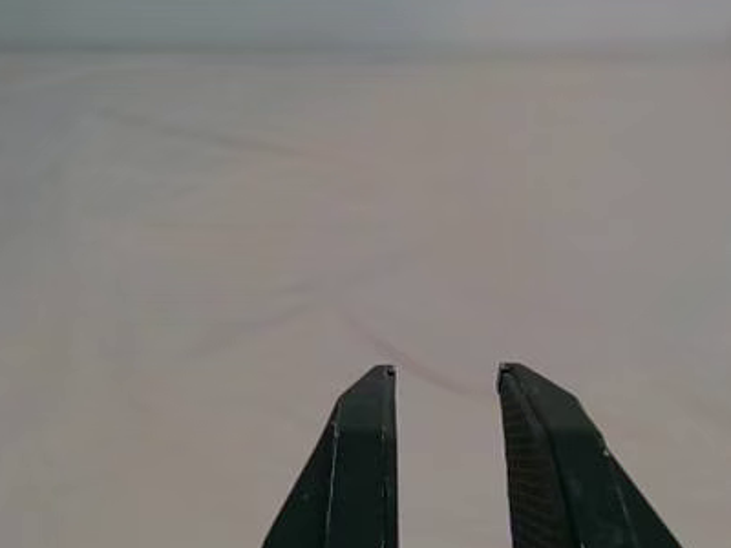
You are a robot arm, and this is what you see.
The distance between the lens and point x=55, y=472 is 0.479 metres.
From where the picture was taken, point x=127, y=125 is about 0.827 metres away.
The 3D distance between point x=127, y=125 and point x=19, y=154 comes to 0.116 metres.
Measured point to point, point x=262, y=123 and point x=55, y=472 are 0.449 metres apart.
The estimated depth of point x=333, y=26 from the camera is 0.900 metres.
